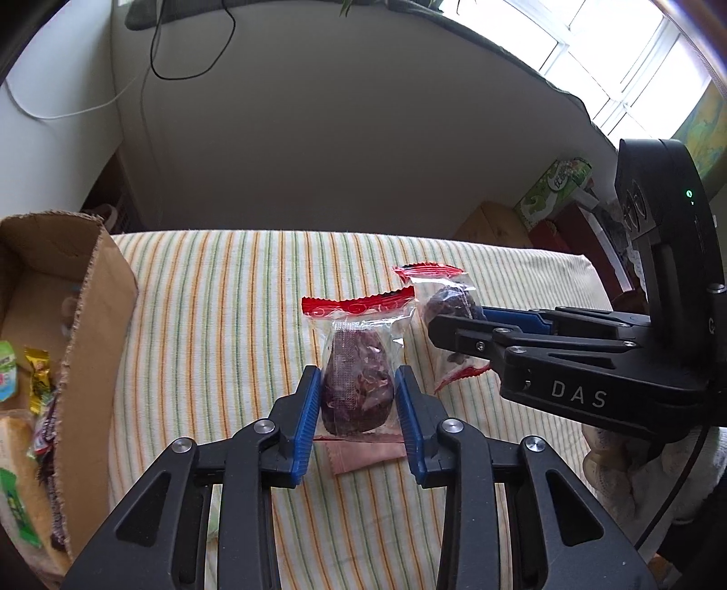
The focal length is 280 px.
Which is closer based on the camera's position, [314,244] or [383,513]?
[383,513]

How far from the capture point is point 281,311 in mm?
168

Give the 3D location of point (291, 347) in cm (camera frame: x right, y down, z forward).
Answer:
(-3.9, 2.7, 16.0)

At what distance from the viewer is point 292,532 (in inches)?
4.38

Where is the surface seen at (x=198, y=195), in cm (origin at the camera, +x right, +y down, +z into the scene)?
(-37.8, -25.3, 55.2)

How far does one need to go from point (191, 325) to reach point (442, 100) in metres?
0.581

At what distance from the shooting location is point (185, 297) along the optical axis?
15.2cm

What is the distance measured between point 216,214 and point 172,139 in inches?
9.80

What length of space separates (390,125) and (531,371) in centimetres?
56.8

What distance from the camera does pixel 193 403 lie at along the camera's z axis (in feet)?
0.420

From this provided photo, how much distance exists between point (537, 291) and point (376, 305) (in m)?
0.220

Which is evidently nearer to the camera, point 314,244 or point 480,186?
point 314,244

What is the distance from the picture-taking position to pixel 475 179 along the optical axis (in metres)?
0.663

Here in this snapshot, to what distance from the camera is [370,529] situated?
0.122 m

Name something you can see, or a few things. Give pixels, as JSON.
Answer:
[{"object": "clear snack packet", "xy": [357, 363]}]

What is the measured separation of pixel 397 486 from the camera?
0.138 meters

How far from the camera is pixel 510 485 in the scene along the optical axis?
0.060 metres

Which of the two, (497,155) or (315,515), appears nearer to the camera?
(315,515)
